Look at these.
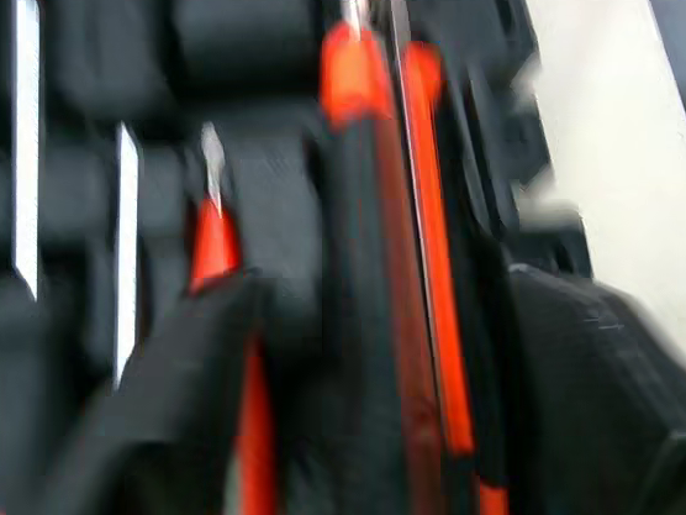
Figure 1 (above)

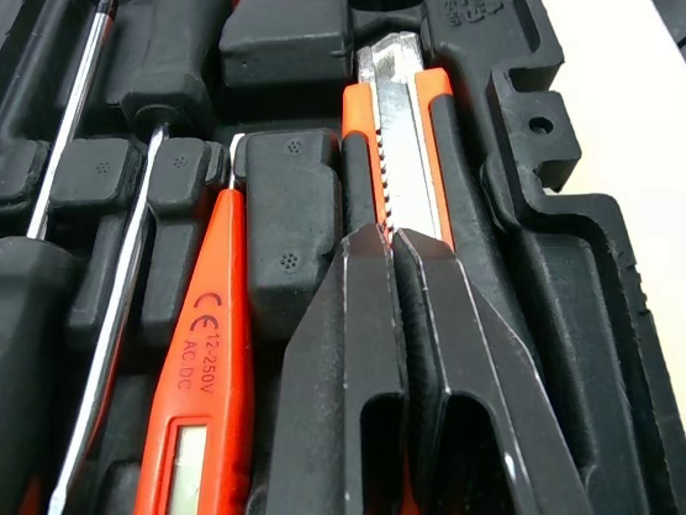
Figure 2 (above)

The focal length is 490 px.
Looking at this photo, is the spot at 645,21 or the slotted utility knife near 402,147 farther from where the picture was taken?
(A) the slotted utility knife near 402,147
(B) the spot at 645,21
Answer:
(B)
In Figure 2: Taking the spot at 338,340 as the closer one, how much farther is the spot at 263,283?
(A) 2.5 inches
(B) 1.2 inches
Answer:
(B)
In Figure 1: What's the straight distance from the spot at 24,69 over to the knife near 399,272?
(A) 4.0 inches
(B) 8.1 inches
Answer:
(A)
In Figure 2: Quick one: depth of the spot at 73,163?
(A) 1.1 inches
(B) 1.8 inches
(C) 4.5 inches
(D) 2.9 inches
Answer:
(C)
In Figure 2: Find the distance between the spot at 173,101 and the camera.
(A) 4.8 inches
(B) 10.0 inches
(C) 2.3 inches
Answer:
(A)
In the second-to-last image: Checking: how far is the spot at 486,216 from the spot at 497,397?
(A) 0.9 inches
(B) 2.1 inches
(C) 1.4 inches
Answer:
(C)
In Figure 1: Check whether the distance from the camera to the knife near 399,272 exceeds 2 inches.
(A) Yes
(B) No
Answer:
(A)
